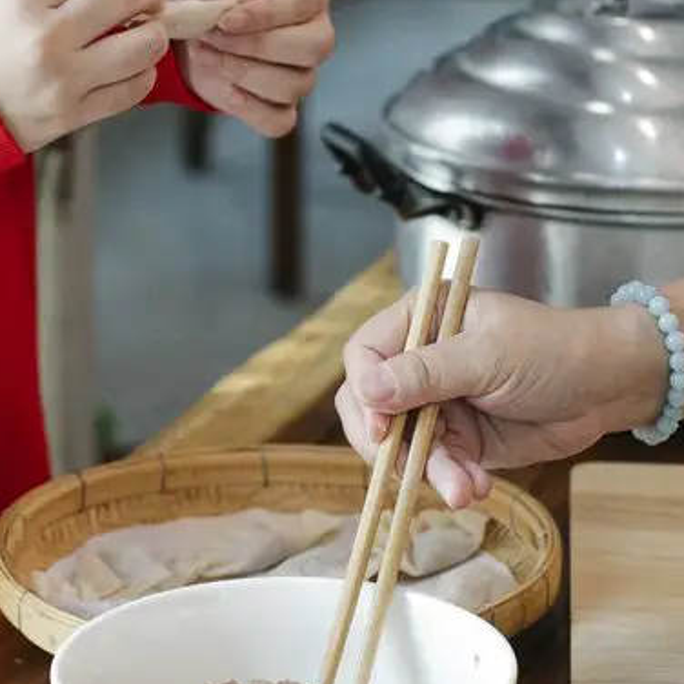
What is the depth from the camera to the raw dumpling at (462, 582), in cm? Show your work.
Opposite edges: (410, 590), (493, 555)
Actual size across the view ≈ 4.9 cm
Size in the image = √((493 − 410)² + (590 − 555)²) = 90 px
Focal length ≈ 2020 px
Depth = focal length × actual size / size in the image = 2020 × 4.9 / 90 = 110.0 cm
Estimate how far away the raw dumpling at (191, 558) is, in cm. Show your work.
Opposite edges: (38, 597), (347, 517)
Actual size across the view ≈ 18.4 cm
Size in the image = √((347 − 38)² + (597 − 517)²) = 319 px
Depth = focal length × actual size / size in the image = 2020 × 18.4 / 319 = 116.5 cm
